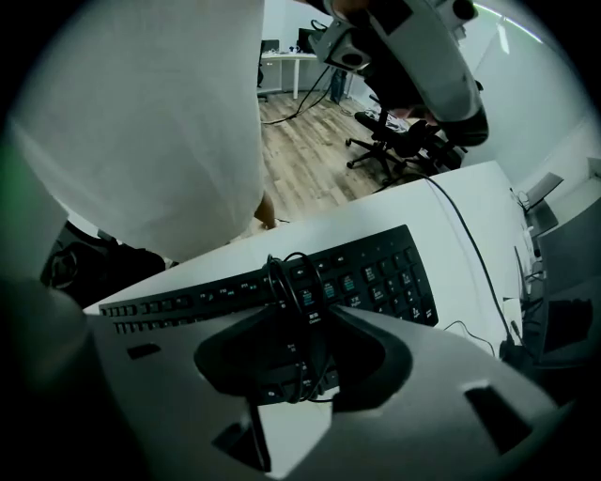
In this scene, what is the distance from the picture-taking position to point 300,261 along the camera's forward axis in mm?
125

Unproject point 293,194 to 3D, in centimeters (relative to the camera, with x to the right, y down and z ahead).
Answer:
(-6.8, -34.4, 115.9)

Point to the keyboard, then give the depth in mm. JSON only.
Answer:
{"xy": [376, 271], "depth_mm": 131}

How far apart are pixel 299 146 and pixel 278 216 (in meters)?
0.88

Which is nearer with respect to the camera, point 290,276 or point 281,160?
point 290,276

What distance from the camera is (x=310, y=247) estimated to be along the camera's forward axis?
6.71 inches

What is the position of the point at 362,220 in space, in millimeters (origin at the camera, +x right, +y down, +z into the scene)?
(84, -22, 187)

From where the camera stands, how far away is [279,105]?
1.75 meters

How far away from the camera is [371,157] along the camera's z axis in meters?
1.34

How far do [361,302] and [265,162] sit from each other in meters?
1.47

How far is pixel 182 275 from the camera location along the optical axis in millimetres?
147

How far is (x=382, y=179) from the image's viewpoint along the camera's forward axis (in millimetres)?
1243

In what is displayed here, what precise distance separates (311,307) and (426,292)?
128mm

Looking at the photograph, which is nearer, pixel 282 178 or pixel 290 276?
pixel 290 276

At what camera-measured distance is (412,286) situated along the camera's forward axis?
0.399 feet

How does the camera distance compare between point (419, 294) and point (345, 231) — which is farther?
point (345, 231)

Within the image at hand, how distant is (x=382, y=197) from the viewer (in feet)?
0.66

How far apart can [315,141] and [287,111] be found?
0.89 m
